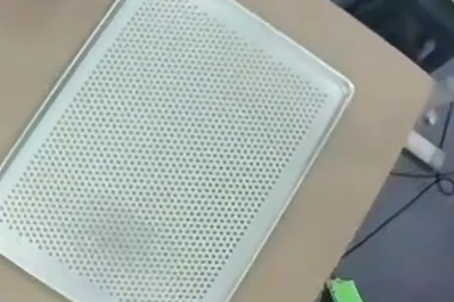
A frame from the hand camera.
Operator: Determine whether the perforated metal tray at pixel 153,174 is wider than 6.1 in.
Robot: Yes.
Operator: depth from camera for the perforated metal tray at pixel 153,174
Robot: 0.671 m.
